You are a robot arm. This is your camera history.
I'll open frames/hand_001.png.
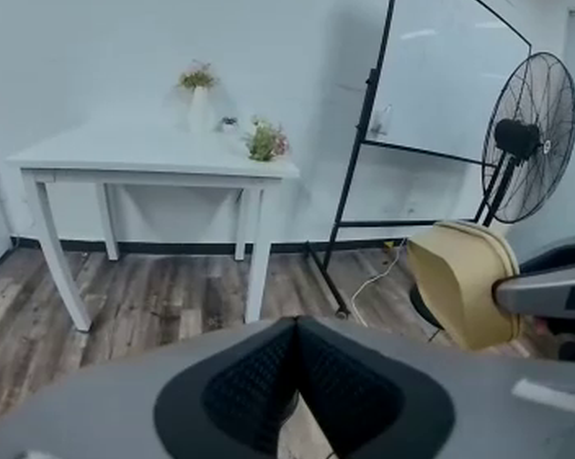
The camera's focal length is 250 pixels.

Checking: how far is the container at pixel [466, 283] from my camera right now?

approx. 6.9 in

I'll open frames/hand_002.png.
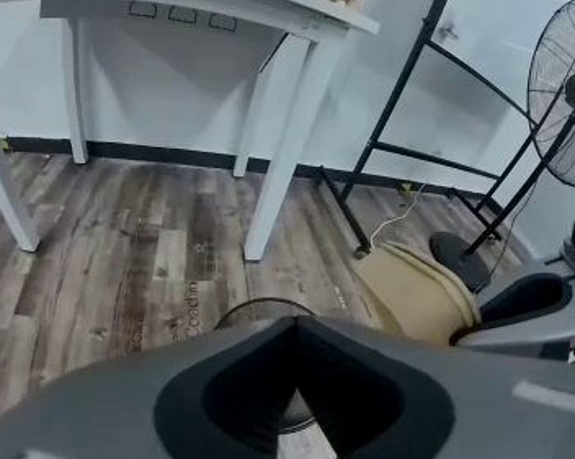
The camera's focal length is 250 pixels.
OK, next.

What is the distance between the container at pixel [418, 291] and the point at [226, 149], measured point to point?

approx. 43.8 in

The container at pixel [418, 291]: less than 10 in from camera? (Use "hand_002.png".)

yes

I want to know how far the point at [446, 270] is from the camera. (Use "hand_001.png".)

approx. 7.6 in

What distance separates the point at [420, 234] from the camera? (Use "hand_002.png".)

approx. 51.2 in

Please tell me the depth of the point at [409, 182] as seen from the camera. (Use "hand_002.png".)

approx. 62.6 in

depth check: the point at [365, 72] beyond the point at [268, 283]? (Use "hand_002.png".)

yes

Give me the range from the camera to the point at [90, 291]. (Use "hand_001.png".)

approx. 42.0 in

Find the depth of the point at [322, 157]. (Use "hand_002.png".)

approx. 50.3 in

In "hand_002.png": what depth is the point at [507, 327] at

approx. 4.6 in

